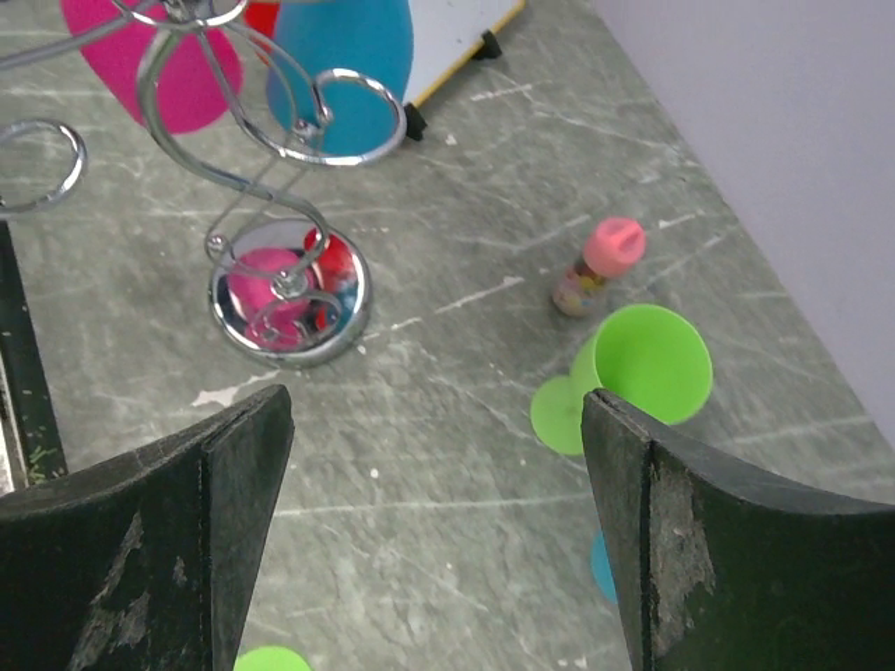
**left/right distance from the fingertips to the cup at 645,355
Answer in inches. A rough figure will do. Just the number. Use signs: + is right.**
+6

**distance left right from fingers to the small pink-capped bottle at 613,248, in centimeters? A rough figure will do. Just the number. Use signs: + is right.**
+12

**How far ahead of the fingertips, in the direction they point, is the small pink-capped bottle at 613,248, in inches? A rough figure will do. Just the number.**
10

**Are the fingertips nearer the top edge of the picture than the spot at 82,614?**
yes

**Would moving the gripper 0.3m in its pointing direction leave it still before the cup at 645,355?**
no

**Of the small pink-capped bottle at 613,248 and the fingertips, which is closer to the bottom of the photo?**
the fingertips

